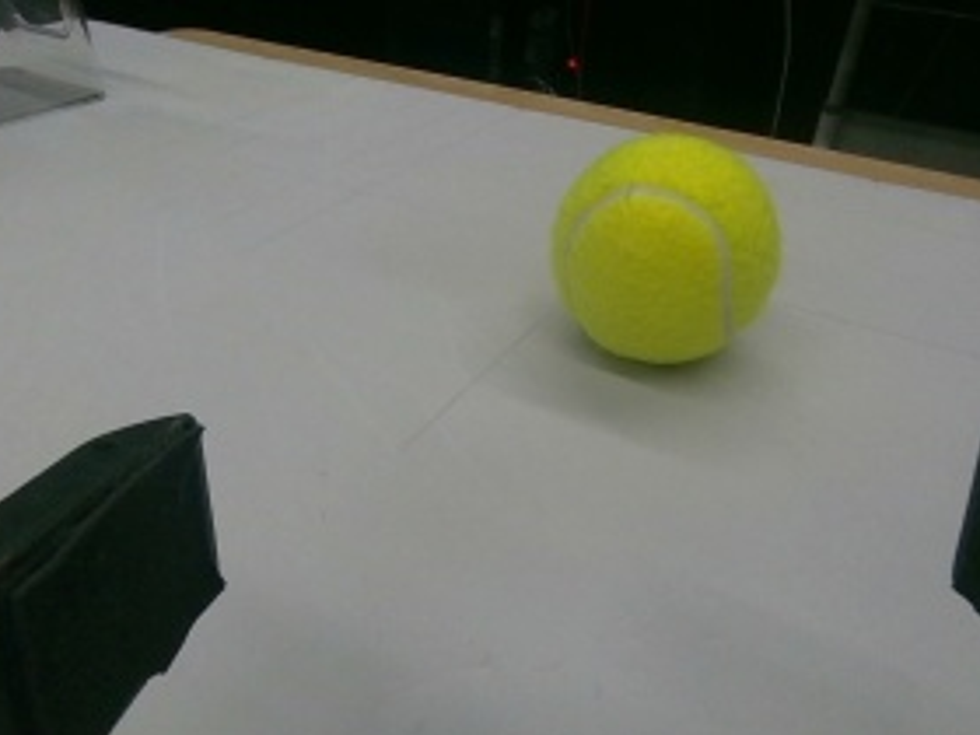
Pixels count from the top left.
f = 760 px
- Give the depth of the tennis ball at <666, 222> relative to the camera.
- 8 in
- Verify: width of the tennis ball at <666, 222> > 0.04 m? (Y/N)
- Y
